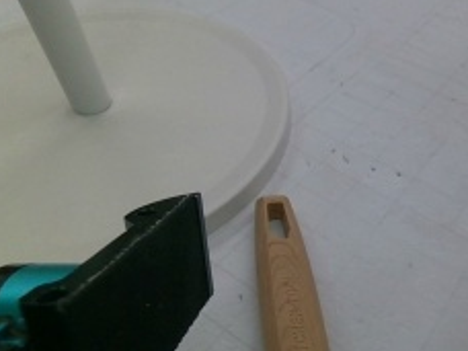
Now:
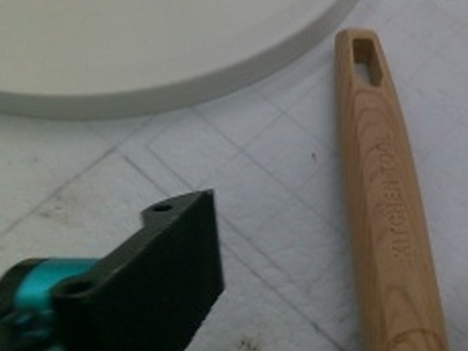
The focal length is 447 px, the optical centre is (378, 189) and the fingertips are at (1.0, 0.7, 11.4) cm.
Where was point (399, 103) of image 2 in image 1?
[305, 248]
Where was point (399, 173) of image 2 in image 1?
[302, 302]
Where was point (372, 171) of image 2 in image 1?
[281, 303]
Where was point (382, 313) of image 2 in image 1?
out of view
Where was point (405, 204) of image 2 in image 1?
[306, 325]
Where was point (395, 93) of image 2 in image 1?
[301, 241]
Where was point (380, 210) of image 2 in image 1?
[287, 332]
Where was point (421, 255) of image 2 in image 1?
out of view
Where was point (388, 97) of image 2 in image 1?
[295, 245]
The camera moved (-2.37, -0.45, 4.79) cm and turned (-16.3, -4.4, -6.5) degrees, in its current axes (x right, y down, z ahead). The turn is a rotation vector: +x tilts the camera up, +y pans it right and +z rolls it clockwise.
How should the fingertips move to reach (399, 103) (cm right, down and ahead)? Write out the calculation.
In image 1: (305, 248)
Lens distortion: small
With the camera's turn undone = (305, 248) rotated by (16.3, 4.4, 6.5) degrees = (341, 114)
Parallax in x = 341 − 399 = -58 px
Pixels from centre = 341 − 378 = -37 px
Depth = (focal length × move right − pixels from centre × move ahead) ÷ parallax = (447 × (-2.37) − (-37) × 4.79) ÷ (-58) = (-1059.39 − (-177.23)) ÷ (-58) = -882.16 ÷ (-58) = 15.2 cm
Right of the camera = (x − centre x) × depth ÷ focal length = (399 − 378) × 15.2 ÷ 447 = 0.7 cm
Down from the camera = (y − centre y) × depth ÷ focal length = (103 − 189) × 15.2 ÷ 447 = -2.9 cm
From the fingertips = (right, down, depth) − fingertips = (0.7, -2.9, 15.2) − (1.0, 0.7, 11.4) = (-0.3, -3.6, 3.8) cm
Would closing now pinch that exact spot? no
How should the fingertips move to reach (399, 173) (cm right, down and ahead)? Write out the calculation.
In image 1: (302, 302)
Lens distortion: small
With the camera's turn undone = (302, 302) rotated by (16.3, 4.4, 6.5) degrees = (334, 165)
Parallax in x = 334 − 399 = -65 px
Pixels from centre = 334 − 378 = -44 px
Depth = (focal length × move right − pixels from centre × move ahead) ÷ parallax = (447 × (-2.37) − (-44) × 4.79) ÷ (-65) = (-1059.39 − (-210.76)) ÷ (-65) = -848.63 ÷ (-65) = 13.1 cm
Right of the camera = (x − centre x) × depth ÷ focal length = (399 − 378) × 13.1 ÷ 447 = 0.6 cm
Down from the camera = (y − centre y) × depth ÷ focal length = (173 − 189) × 13.1 ÷ 447 = -0.5 cm
From the fingertips = (right, down, depth) − fingertips = (0.6, -0.5, 13.1) − (1.0, 0.7, 11.4) = (-0.4, -1.2, 1.7) cm
Would closing now pinch that exact spot? no
